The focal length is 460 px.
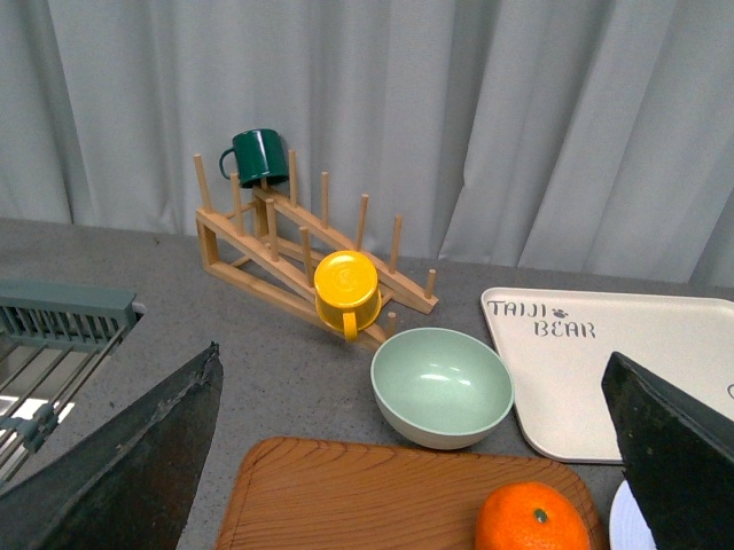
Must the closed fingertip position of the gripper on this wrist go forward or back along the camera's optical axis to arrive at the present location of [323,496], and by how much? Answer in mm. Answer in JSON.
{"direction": "forward", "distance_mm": 272}

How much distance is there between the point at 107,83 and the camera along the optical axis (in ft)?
2.025

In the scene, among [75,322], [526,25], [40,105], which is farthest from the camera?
[40,105]

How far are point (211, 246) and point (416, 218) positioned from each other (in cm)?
29.9

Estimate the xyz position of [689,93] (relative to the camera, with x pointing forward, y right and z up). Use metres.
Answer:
(0.570, 0.407, 0.237)

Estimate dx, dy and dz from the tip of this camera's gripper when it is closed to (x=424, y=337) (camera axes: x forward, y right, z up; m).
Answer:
(0.387, 0.052, -0.041)

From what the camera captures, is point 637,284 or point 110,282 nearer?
point 110,282

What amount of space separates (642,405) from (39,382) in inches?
25.67

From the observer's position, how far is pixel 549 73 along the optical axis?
22.83 inches

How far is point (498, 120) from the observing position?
592 millimetres

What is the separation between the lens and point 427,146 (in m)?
0.623

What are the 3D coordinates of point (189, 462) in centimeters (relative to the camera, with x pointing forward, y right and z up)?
(8.5, -3.3, -3.4)

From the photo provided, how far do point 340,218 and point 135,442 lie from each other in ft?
2.133

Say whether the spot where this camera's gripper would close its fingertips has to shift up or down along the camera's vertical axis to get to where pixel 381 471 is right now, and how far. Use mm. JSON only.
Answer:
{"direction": "down", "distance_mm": 146}

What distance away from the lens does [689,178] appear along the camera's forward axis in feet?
2.053

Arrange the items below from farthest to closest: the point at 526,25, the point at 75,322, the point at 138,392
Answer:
the point at 75,322 > the point at 526,25 > the point at 138,392

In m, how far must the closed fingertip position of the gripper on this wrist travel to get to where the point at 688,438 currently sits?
0.051

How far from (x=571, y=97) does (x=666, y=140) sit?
0.464 feet

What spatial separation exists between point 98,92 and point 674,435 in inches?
29.37

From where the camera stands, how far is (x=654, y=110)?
1.929ft

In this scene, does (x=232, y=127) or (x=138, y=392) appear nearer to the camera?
(x=138, y=392)

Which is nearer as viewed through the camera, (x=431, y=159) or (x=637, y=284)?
(x=431, y=159)

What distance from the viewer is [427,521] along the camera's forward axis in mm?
363

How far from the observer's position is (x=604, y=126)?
1.933 feet

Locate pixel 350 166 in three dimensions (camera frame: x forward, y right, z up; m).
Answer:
(0.661, -0.023, 0.166)

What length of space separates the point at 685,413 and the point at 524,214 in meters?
0.654

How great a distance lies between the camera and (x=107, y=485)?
6.3 cm
